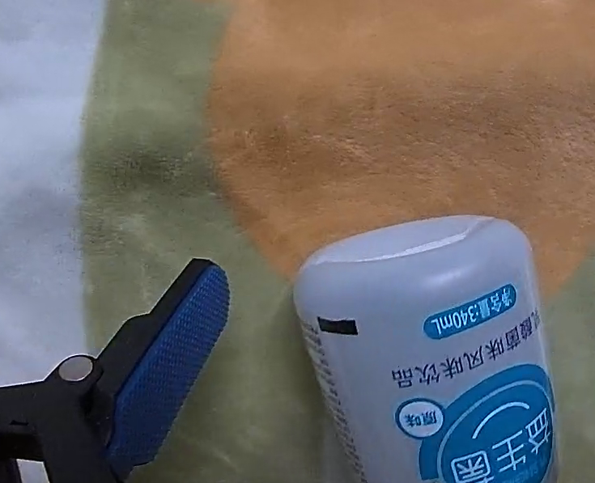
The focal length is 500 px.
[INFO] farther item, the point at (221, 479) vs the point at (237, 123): point at (221, 479)
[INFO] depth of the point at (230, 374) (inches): 5
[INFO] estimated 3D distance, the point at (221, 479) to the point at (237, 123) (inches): 4
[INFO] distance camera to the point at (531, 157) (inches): 5
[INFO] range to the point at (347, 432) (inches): 4
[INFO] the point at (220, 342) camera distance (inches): 5
